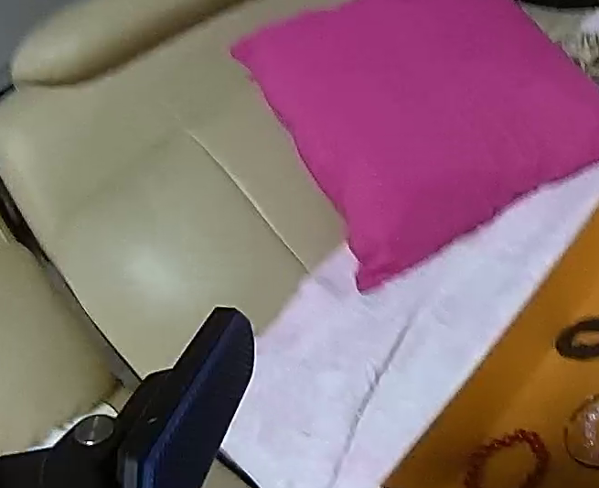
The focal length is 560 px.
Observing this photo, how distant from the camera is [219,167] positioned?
697 millimetres

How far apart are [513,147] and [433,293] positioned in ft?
0.625

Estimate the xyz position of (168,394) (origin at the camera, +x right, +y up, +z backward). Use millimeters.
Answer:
(-25, -28, -101)

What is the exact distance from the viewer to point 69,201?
2.394ft

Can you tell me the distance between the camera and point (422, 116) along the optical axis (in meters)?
0.609

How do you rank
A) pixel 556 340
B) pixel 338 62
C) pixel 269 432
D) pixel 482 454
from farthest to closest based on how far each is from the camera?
pixel 338 62 → pixel 269 432 → pixel 556 340 → pixel 482 454

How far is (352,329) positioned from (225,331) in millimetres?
474

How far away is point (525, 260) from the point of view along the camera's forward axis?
0.526m

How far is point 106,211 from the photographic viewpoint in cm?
69.2

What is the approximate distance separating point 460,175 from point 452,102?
9.1 centimetres

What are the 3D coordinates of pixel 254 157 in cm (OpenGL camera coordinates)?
(-5.8, 10.6, -70.2)

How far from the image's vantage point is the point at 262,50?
0.704 metres

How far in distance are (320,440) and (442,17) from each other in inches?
20.52

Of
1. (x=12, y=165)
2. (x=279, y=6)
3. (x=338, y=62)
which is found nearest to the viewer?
(x=338, y=62)

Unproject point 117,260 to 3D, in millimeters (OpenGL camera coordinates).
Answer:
(-226, -25, -670)

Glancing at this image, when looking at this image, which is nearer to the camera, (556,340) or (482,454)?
(482,454)

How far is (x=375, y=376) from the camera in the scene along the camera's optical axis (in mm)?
502

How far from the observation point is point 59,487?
0.080m

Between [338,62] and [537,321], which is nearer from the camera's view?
[537,321]

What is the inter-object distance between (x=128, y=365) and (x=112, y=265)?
127mm

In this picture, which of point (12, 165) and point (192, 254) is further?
point (12, 165)

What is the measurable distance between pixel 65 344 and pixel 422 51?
618 millimetres

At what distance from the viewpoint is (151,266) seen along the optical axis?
2.182ft
